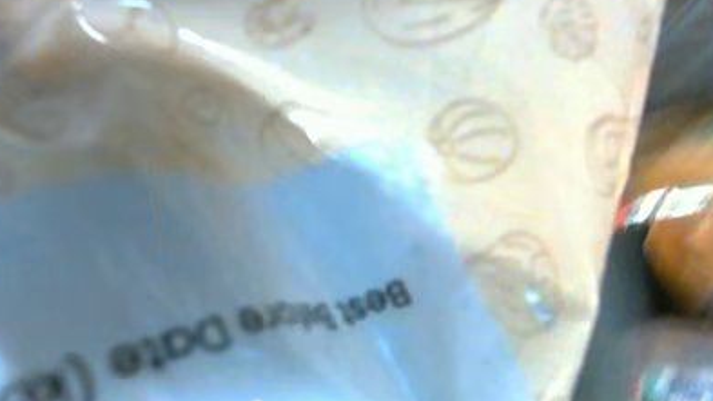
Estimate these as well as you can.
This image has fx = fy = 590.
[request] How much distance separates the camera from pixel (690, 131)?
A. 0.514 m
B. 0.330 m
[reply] B
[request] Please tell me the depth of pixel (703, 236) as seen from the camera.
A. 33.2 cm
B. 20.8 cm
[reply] A
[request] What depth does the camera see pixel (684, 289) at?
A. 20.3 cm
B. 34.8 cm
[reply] B
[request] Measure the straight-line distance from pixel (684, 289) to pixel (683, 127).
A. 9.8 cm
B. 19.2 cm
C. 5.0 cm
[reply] A
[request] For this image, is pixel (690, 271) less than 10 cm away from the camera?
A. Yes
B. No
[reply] B
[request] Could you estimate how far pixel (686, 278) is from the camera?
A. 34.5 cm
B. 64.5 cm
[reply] A
